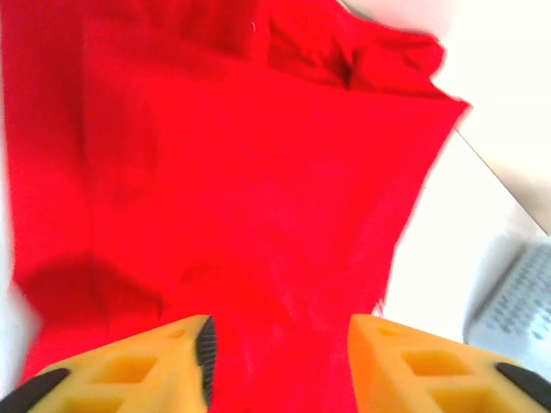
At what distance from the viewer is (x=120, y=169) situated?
0.441ft

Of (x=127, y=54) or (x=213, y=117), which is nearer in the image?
(x=127, y=54)

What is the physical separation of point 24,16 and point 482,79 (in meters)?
0.25

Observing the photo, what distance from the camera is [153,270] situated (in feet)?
0.49

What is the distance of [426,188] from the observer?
271 millimetres

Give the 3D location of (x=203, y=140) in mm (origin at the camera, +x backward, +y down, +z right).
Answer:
(-154, -30, -33)

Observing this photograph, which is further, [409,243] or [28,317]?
[409,243]

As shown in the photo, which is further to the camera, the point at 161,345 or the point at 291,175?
the point at 291,175

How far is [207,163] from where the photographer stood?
0.518 ft

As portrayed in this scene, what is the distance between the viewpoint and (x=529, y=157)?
30.2 cm

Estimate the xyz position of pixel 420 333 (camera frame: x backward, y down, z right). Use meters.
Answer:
(-0.077, 0.029, 0.033)

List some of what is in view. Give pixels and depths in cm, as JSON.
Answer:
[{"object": "red cloth", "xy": [242, 155], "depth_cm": 16.8}]

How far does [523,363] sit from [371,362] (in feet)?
1.10

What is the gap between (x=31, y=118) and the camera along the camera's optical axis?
11.6 centimetres

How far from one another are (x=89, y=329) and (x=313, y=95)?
0.15 m

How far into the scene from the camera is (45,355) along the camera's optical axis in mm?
128

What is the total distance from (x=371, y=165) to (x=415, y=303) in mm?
142

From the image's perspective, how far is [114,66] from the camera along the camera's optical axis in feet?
0.42
